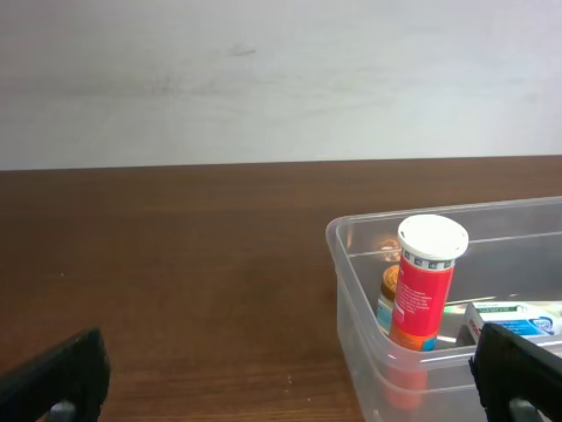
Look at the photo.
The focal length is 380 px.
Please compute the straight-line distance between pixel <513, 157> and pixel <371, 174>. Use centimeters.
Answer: Around 26.0 centimetres.
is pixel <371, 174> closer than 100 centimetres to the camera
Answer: Yes.
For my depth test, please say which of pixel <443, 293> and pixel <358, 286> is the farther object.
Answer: Pixel <358, 286>.
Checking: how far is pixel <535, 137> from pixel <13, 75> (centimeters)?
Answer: Around 81.6 centimetres.
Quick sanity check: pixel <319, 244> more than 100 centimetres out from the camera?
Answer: No.
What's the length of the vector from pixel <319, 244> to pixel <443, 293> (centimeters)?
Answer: Around 23.8 centimetres.
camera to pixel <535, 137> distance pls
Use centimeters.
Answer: Around 61.5 centimetres.
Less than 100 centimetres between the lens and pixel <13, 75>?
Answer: Yes.
